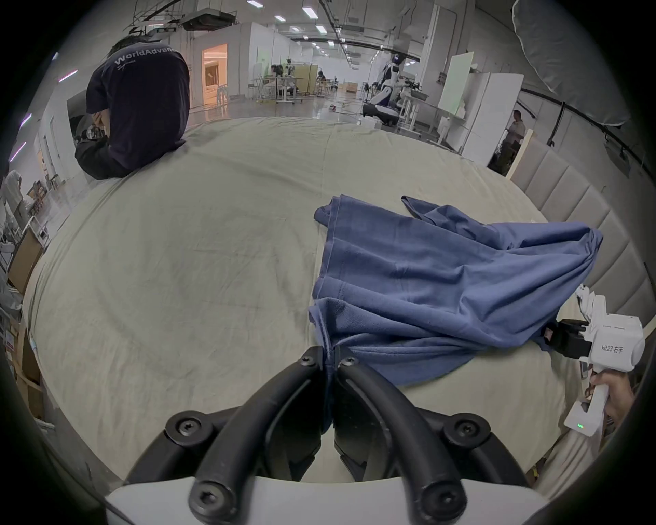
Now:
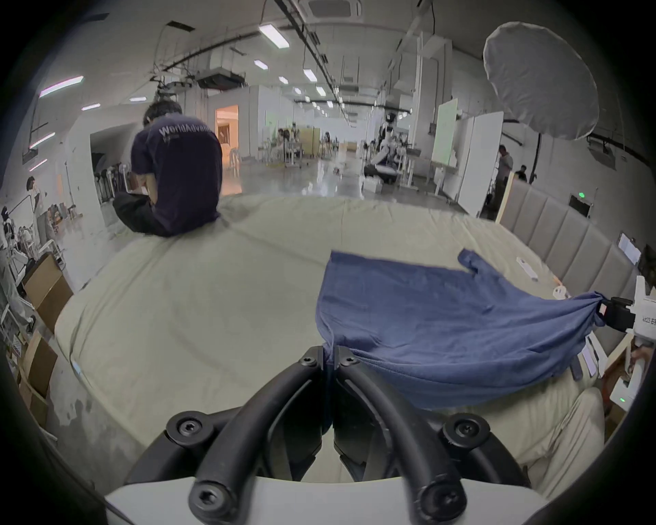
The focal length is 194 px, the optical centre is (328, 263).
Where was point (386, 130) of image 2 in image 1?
[392, 70]
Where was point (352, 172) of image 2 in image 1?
[349, 111]
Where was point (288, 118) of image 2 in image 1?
[283, 56]
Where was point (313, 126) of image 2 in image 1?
[310, 63]
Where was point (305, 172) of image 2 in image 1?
[298, 108]
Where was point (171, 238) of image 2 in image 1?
[128, 175]
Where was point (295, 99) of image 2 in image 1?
[292, 38]
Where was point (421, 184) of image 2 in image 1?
[424, 131]
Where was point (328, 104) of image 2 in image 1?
[329, 43]
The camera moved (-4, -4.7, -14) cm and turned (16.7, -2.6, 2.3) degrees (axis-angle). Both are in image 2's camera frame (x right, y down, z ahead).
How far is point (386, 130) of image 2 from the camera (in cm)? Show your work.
Match in image 1: (392, 70)
Lens distortion: too large to triangulate
Estimated depth ≈ 316.0 cm
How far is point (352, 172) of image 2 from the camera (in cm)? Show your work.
Match in image 1: (349, 111)
Lens distortion: too large to triangulate
Estimated depth ≈ 460.3 cm
